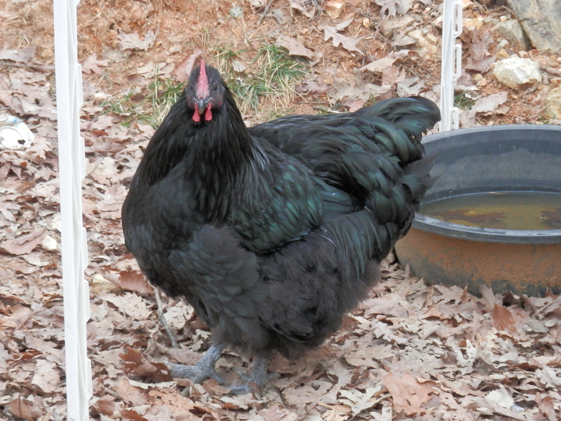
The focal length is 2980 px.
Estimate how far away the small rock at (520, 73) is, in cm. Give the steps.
Endpoints: (492, 73), (540, 73)
Physical size ≈ 8.3 cm
Size in pixels = 540 - 492 = 48 px
Depth = focal length * physical size / size in pixels = 2980 * 8.3 / 48 = 515.3 cm
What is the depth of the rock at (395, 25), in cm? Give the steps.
Endpoints: (383, 34), (413, 17)
Physical size ≈ 6.1 cm
Size in pixels = sqrt((413 - 383)^2 + (34 - 17)^2) = 34 px
Depth = focal length * physical size / size in pixels = 2980 * 6.1 / 34 = 534.6 cm
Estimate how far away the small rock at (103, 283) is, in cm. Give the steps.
Endpoints: (94, 275), (119, 293)
Physical size ≈ 4.5 cm
Size in pixels = sqrt((119 - 94)^2 + (293 - 275)^2) = 31 px
Depth = focal length * physical size / size in pixels = 2980 * 4.5 / 31 = 432.6 cm
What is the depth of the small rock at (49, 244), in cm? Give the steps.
Endpoints: (40, 244), (57, 244)
Physical size ≈ 2.5 cm
Size in pixels = 57 - 40 = 17 px
Depth = focal length * physical size / size in pixels = 2980 * 2.5 / 17 = 438.2 cm
